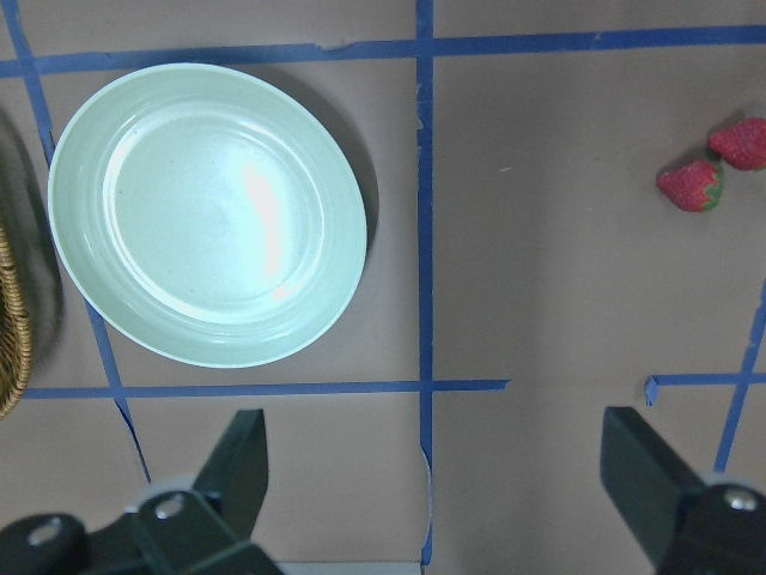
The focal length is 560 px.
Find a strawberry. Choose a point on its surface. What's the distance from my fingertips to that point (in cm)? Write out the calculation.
Where the fingertips would meet: at (432, 421), depth ≈ 15.9 cm
Strawberry: at (692, 186), depth ≈ 33.1 cm
Forward = object depth - fingertip depth = 33.1 - 15.9 = 17.2 cm
Right of the fingertips ≈ 16.6 cm
Down from the fingertips ≈ -9.8 cm
Straight-line distance = √(forward² + right² + down²) = √(17.2² + 16.6² + (-9.8)²) = 25.8 cm
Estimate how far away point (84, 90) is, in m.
0.338
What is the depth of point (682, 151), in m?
0.348
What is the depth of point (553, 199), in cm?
36.1
